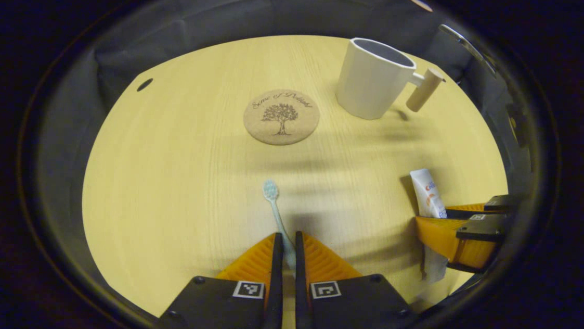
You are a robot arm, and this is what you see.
Is the desktop at x=174, y=160 less than 100mm away from where the picture was taken?
Nope

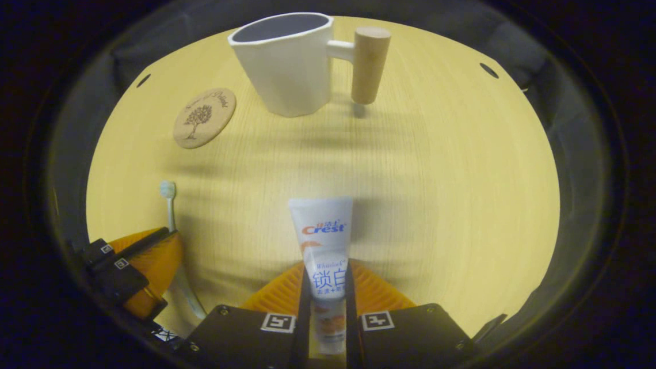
Is the toothpaste at x=324, y=246 less than 200mm away from where the picture was taken?
Yep

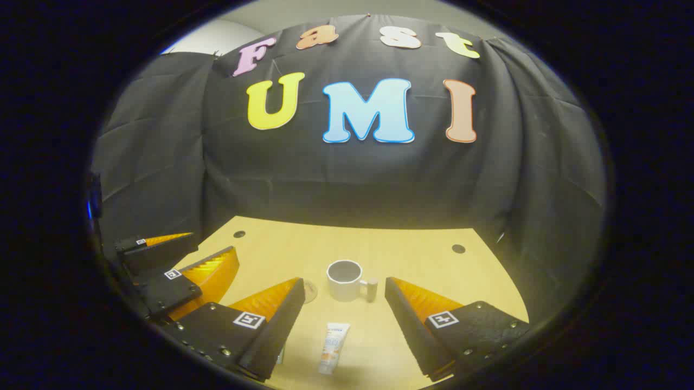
Is the wooden desktop at x=412, y=260 less than 700mm away from where the picture was taken?
Yep

